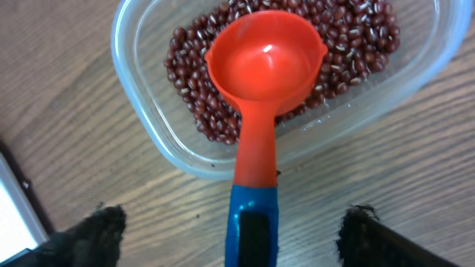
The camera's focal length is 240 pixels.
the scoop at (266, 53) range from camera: 16.0 cm
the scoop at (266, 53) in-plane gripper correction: right: 2.0 cm, up: 5.3 cm
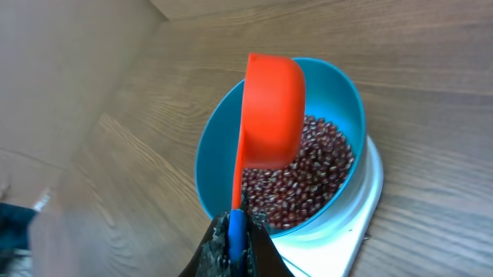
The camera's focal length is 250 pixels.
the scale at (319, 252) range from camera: 22.9 cm
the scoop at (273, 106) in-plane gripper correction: right: 1.2 cm, up: 3.9 cm
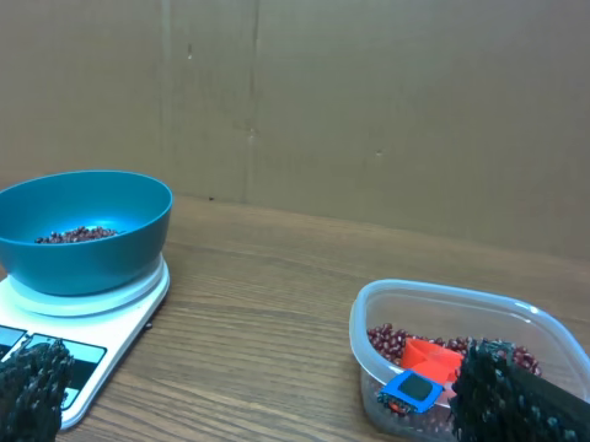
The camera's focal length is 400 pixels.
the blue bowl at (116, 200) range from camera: 45.2 cm
